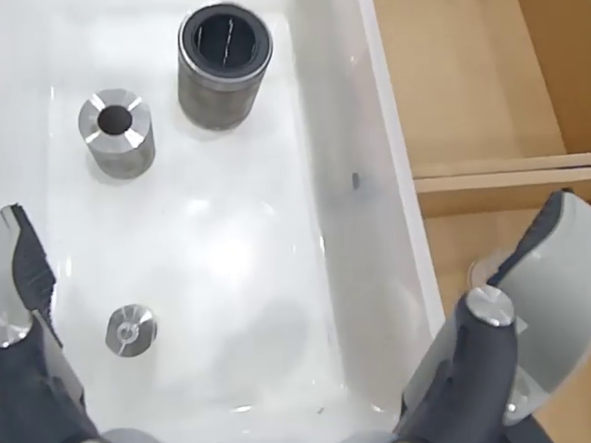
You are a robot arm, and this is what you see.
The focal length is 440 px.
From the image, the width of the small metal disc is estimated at 2.4 cm.
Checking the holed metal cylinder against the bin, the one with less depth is the bin.
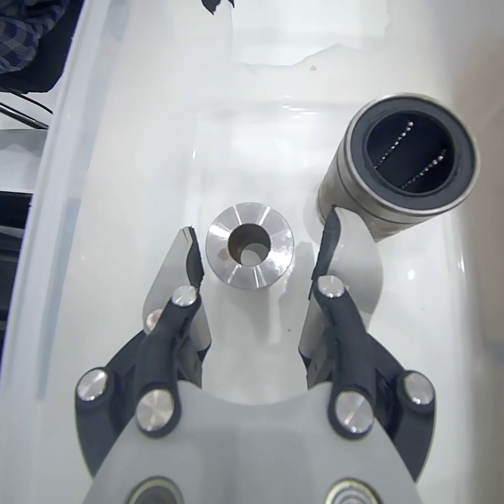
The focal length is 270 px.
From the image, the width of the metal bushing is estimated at 3.8 cm.
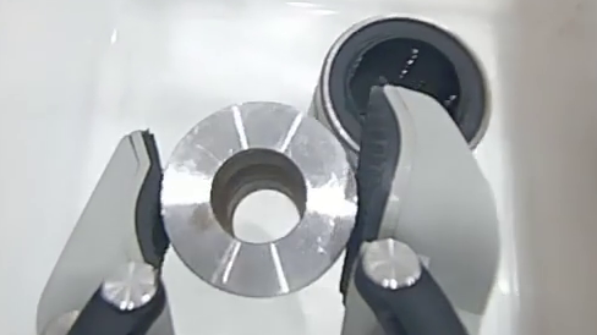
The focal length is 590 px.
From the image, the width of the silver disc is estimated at 3.6 cm.
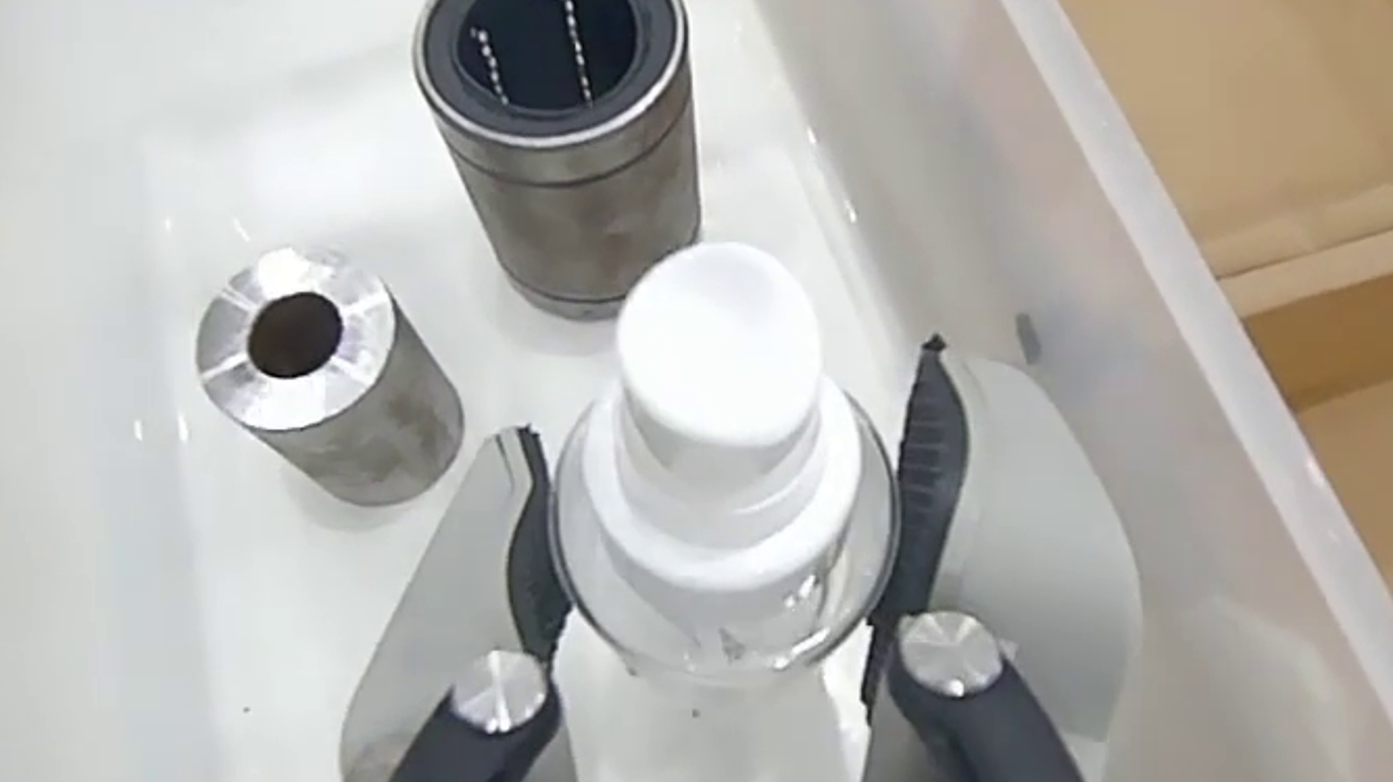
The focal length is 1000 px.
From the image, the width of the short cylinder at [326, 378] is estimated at 3.5 cm.
